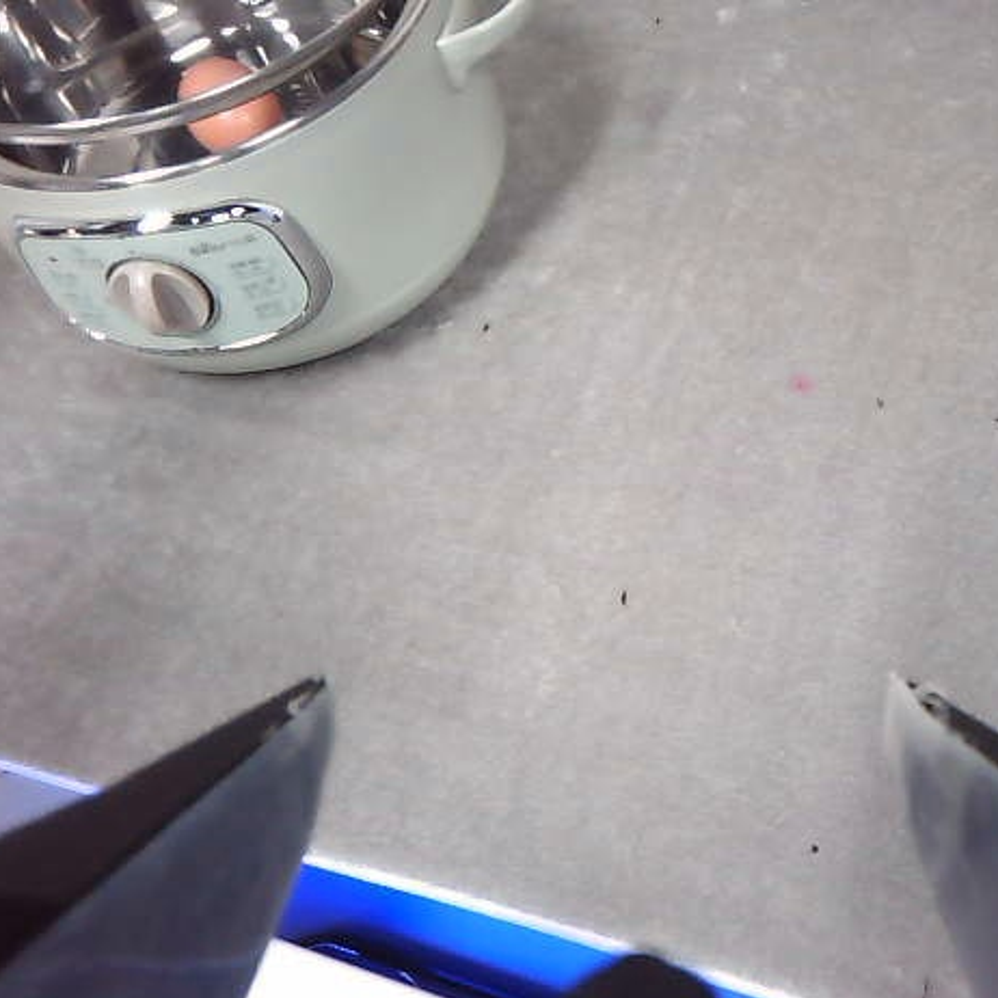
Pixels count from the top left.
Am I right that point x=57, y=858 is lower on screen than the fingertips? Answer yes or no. Yes.
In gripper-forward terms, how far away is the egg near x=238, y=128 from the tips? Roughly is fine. 27 centimeters.
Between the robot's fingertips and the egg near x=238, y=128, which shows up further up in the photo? The egg near x=238, y=128.
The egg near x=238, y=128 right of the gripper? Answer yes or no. No.
